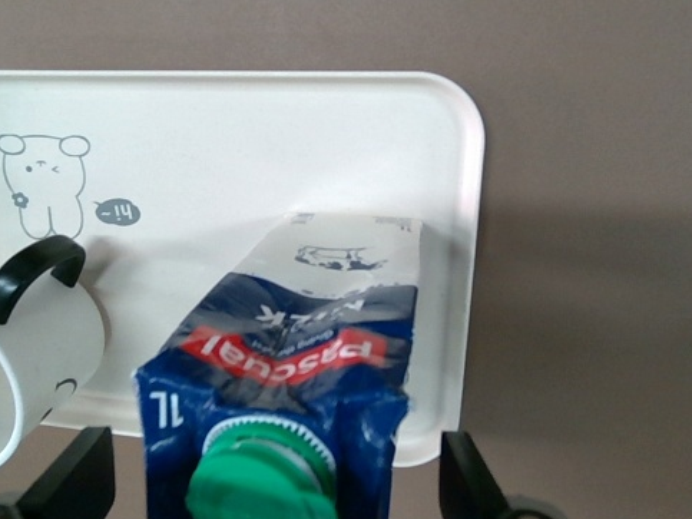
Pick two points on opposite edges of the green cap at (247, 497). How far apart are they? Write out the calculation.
True size ~ 3.2 cm
Endpoints: (186, 502), (333, 491)
Apparent size = sqrt((333 - 186)**2 + (502 - 491)**2) = 147 px
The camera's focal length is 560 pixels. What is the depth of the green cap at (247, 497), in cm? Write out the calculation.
Depth = focal length * true size / apparent size = 560 * 3.2 / 147 = 12.2 cm
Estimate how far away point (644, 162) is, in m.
0.273
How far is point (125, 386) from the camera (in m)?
0.351
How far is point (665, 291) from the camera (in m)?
0.285
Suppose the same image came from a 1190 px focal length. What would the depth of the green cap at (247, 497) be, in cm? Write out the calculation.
Depth = focal length * true size / apparent size = 1190 * 3.2 / 147 = 25.9 cm
